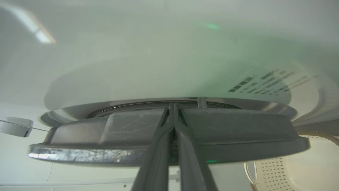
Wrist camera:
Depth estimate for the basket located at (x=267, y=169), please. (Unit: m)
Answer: 0.432 metres
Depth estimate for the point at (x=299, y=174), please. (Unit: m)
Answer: 0.364 metres
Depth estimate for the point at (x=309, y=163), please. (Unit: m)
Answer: 0.341 metres
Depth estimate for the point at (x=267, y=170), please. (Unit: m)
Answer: 0.432 metres
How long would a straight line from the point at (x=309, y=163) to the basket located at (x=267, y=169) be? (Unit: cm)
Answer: 12.0 centimetres
